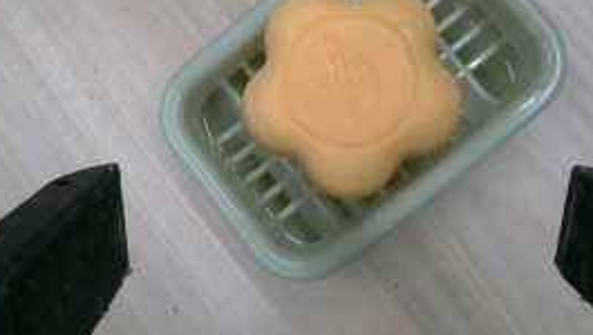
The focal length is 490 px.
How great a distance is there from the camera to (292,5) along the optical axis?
0.463 ft

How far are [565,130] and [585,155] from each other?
1.2 centimetres

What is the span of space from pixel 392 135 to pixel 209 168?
0.06 meters

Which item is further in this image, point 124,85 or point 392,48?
point 124,85

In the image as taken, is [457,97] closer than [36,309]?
No

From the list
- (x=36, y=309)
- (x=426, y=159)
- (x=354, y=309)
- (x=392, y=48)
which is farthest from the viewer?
(x=354, y=309)

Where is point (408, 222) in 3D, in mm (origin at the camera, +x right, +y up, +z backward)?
(42, -21, -183)

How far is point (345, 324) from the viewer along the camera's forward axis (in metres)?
0.18

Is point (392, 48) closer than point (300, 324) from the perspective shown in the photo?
Yes

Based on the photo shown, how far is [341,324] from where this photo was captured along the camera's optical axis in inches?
7.27

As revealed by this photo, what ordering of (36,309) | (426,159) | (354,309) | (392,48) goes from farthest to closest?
(354,309), (426,159), (392,48), (36,309)

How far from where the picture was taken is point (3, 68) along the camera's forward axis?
0.20 meters

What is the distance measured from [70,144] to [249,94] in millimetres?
92

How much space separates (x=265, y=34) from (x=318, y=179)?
55 mm

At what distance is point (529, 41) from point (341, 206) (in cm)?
8.2

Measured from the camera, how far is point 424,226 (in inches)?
7.19

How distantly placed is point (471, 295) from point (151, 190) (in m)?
0.13

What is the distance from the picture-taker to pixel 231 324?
0.616 ft

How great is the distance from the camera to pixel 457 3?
16.9 centimetres

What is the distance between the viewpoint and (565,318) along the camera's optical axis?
0.585 feet

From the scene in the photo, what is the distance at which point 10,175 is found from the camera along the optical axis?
196 mm

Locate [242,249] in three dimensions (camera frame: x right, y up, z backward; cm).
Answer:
(-2.1, -3.1, -18.8)

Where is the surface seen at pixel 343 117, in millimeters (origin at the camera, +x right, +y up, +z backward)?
(13, 14, -135)
